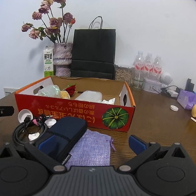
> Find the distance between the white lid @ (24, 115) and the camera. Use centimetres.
24.5
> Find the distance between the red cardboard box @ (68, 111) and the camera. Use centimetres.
25.3
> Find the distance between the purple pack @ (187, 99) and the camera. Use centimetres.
40.9
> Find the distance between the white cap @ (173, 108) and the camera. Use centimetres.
39.8
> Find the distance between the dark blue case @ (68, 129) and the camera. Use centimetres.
19.7
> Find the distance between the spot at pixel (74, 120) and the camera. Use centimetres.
22.8
